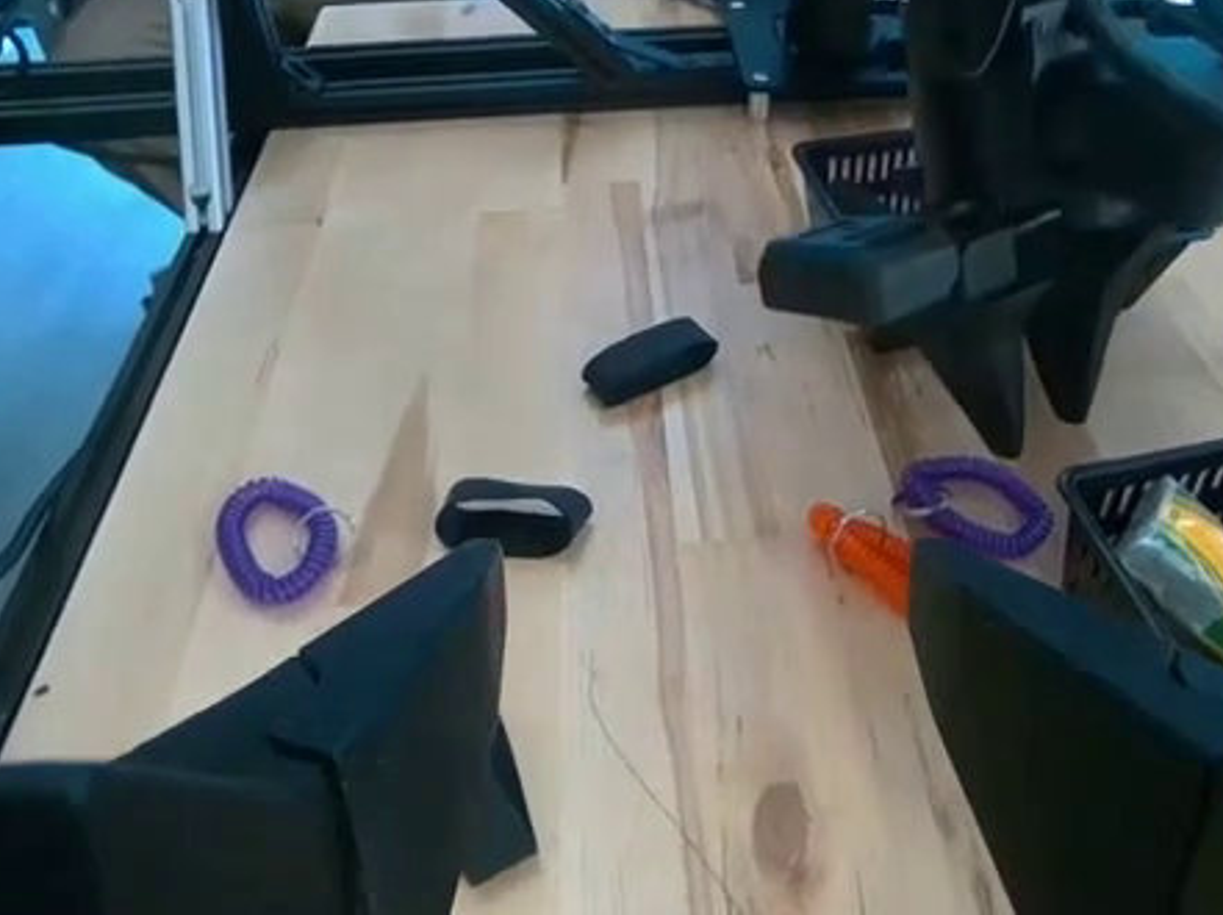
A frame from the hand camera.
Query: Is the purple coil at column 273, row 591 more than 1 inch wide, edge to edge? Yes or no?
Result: Yes
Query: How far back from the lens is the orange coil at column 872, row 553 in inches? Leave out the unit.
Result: 12.8
